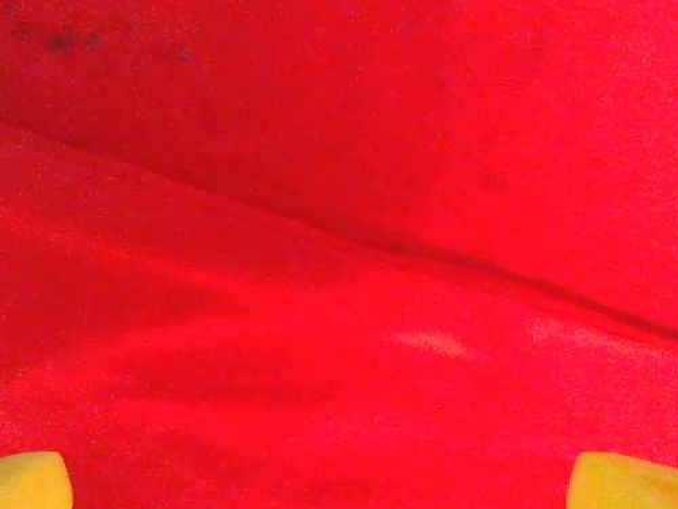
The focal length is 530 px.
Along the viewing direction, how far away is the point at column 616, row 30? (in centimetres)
15.8
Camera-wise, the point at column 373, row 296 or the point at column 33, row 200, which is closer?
point at column 33, row 200
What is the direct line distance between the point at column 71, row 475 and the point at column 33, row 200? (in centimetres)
7.1
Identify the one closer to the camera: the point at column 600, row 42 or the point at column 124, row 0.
point at column 124, row 0
